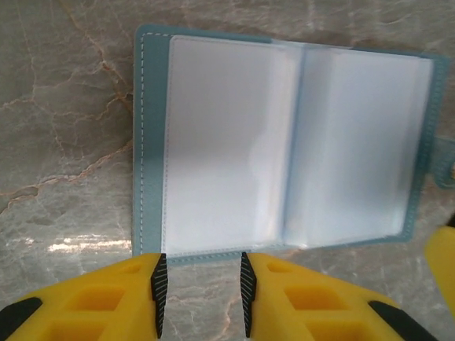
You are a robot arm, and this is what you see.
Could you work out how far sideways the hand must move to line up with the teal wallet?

That's 0.032 m right.

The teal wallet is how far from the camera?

It's about 0.141 m away.

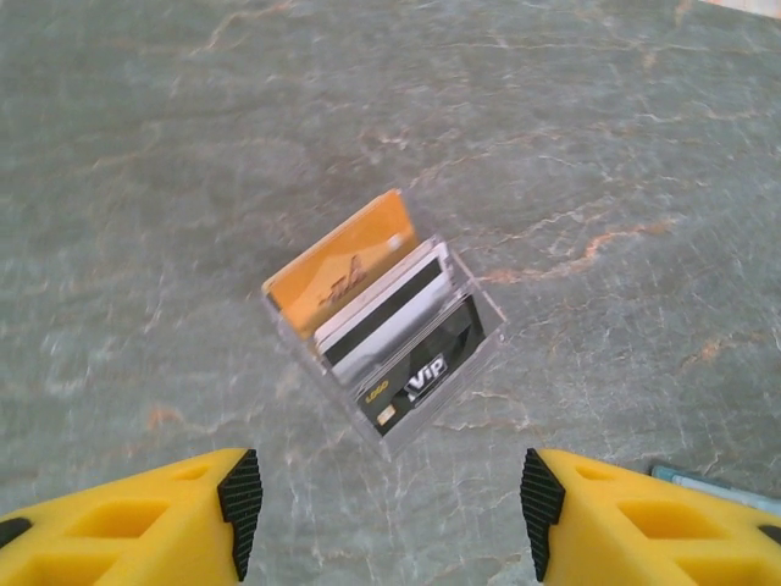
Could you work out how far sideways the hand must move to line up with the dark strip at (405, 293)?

That's 0.008 m right.

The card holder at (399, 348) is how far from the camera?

It's about 0.267 m away.

